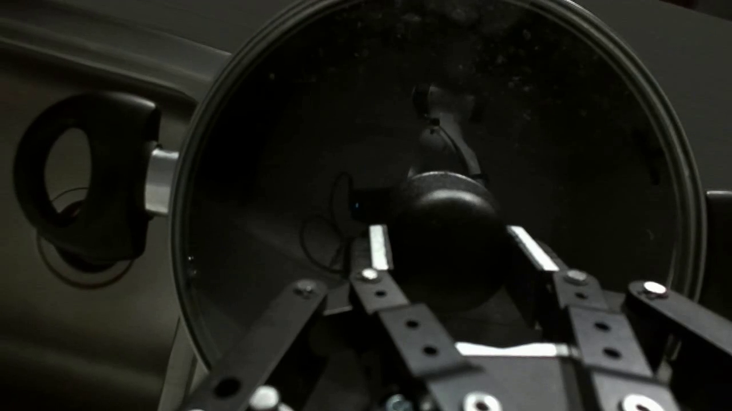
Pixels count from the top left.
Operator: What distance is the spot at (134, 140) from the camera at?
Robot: Roughly 19.7cm
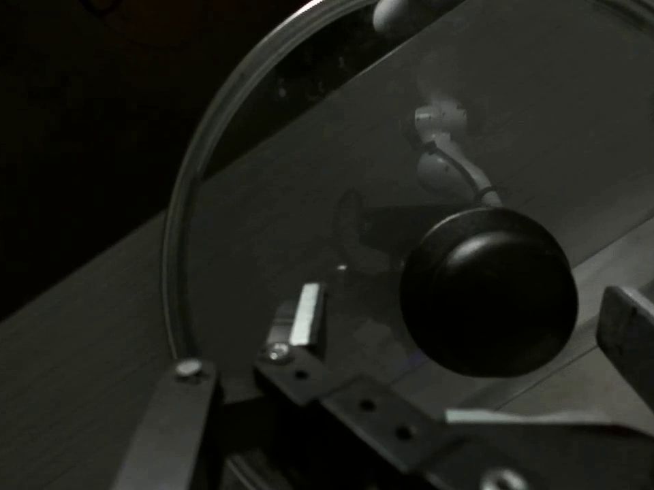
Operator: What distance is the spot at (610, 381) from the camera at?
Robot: Roughly 21.1cm
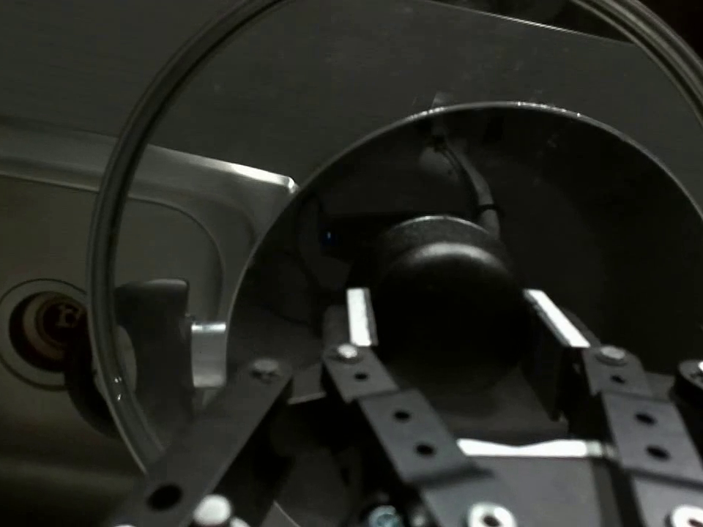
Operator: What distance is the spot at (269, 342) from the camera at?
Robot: Roughly 21.1cm
